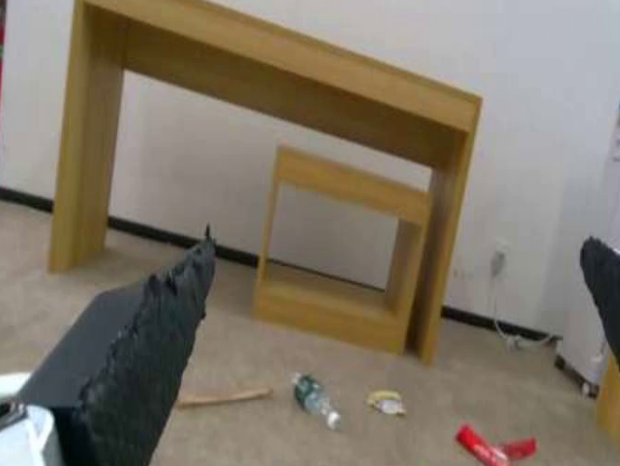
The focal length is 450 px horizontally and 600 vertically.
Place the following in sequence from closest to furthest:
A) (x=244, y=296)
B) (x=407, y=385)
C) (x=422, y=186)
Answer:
(x=407, y=385) < (x=244, y=296) < (x=422, y=186)

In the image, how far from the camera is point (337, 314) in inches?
62.41

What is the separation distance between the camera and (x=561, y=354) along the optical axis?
1.927 metres

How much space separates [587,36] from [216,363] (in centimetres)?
203.7

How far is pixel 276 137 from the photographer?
6.917ft

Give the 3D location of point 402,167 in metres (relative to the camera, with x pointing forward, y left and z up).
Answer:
(2.144, -0.446, 0.235)

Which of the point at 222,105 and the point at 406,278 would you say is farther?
the point at 222,105

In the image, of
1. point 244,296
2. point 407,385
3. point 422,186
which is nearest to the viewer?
point 407,385

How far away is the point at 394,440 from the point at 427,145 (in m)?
1.028

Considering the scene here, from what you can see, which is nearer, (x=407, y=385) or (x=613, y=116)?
(x=407, y=385)

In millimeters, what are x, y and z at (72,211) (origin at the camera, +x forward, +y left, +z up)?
(1585, 773, 51)

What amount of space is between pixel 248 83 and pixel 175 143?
1.620ft

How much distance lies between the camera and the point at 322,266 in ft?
7.019

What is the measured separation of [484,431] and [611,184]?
3.536ft

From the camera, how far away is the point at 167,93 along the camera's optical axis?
6.813 ft

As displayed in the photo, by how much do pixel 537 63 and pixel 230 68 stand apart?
1.428 meters

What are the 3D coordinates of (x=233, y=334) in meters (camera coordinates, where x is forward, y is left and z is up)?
(1.435, 0.233, -0.238)

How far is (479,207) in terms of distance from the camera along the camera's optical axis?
213.3 cm

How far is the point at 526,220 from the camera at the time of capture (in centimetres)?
214.3

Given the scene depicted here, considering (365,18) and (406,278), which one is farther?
(365,18)

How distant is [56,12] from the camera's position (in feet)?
6.645

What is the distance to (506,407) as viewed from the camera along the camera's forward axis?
142.4 cm

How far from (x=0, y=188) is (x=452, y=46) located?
2.027m
